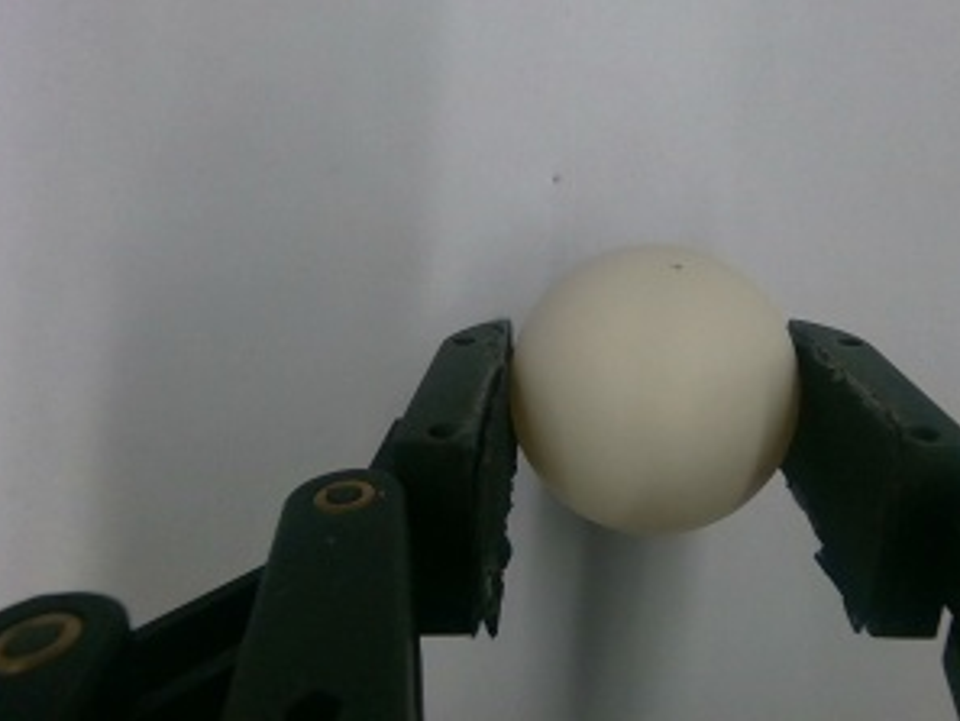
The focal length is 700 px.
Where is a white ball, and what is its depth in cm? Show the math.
Position in the image: (651, 357)
Endpoints: (512, 389), (796, 389)
Size in the image = 796 - 512 = 284 px
Actual size ≈ 3.4 cm
Depth = focal length × actual size / size in the image = 700 × 3.4 / 284 = 8.4 cm
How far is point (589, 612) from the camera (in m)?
0.138
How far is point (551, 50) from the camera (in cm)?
13.5
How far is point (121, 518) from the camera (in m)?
0.138
